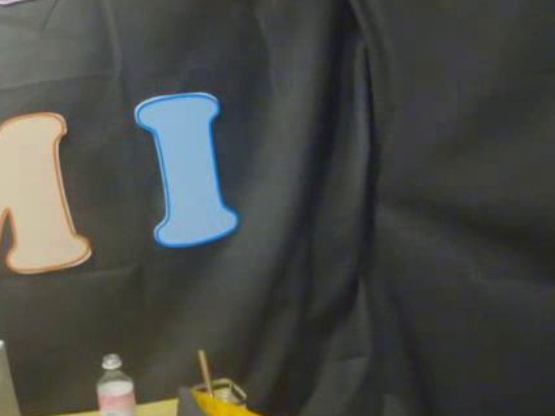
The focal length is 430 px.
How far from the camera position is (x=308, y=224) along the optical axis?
835 mm

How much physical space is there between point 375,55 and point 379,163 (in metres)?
0.258

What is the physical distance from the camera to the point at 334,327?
88.9 centimetres

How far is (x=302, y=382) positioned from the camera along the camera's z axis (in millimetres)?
871

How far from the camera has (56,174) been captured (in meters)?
0.630

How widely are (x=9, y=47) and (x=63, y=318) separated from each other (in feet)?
1.928

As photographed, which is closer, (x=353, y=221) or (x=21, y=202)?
(x=21, y=202)

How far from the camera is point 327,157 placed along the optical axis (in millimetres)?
845

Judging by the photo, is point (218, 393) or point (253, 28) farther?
point (253, 28)

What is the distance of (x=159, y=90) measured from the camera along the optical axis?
708 mm

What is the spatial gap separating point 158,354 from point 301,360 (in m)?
0.321

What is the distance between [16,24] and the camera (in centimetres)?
60.2

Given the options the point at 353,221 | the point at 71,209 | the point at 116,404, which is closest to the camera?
the point at 116,404

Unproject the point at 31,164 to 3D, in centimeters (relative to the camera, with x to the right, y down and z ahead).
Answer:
(-40.8, -8.9, 61.1)

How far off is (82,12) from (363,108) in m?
0.600

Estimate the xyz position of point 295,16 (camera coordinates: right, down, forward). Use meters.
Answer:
(0.086, -0.445, 0.815)

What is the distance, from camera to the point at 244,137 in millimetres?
774

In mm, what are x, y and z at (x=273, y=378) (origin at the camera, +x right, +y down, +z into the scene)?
(23, 396, 827)

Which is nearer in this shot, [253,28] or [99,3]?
[99,3]

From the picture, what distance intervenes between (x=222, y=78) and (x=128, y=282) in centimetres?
46.1

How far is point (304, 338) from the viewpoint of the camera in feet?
2.813

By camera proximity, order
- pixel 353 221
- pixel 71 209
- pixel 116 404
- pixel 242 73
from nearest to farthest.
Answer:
pixel 116 404
pixel 71 209
pixel 242 73
pixel 353 221

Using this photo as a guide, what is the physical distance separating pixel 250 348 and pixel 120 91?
607 mm
